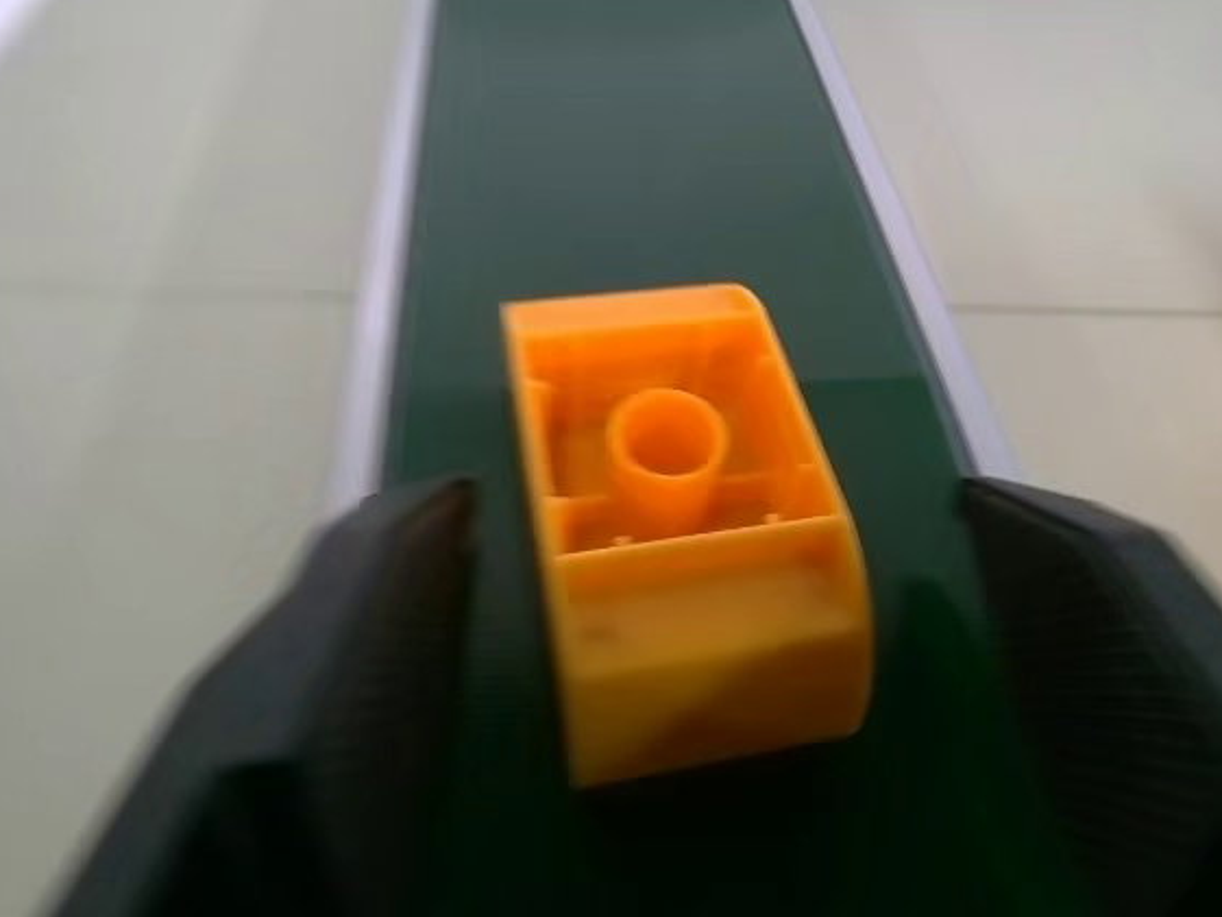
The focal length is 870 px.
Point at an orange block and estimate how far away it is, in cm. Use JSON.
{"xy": [698, 549], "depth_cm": 9.1}
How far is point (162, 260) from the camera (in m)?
0.235
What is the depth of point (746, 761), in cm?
9.2
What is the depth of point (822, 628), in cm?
8.8
